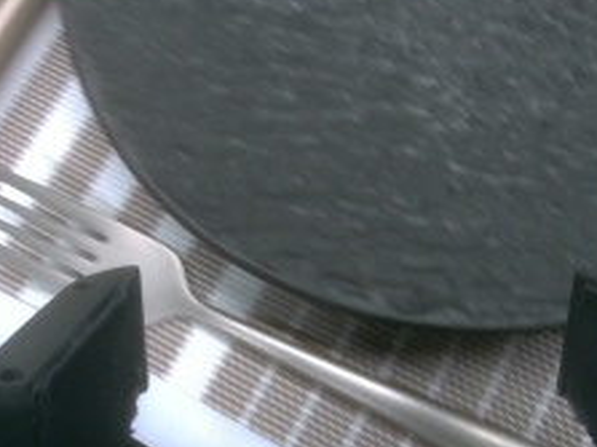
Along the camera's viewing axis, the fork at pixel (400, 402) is 14.1 centimeters out.
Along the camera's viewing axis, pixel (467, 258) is 13.5 centimeters out.
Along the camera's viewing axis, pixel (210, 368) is 14.7 centimeters out.
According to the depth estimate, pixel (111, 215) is 15.9 centimeters from the camera.
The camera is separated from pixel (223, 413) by 14.5 centimeters.
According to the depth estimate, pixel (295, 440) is 14.2 centimeters from the camera.
